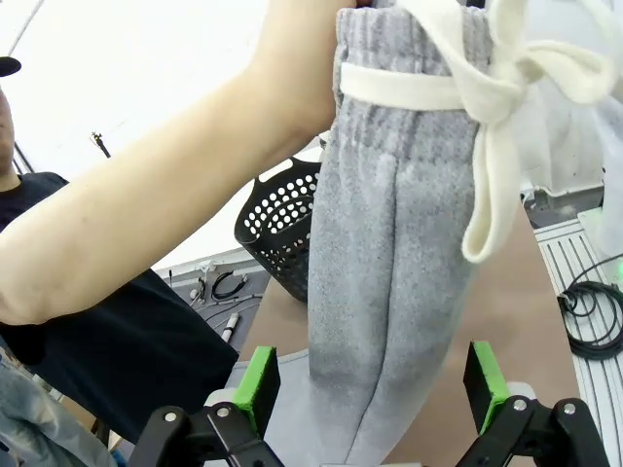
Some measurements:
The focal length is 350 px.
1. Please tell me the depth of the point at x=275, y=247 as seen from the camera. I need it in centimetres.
about 56.8 cm
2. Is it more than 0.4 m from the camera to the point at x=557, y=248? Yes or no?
yes
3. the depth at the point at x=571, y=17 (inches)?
about 40.2 in
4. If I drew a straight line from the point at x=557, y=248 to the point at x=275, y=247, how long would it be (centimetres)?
about 61.1 cm
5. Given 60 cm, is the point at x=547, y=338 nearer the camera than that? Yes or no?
yes
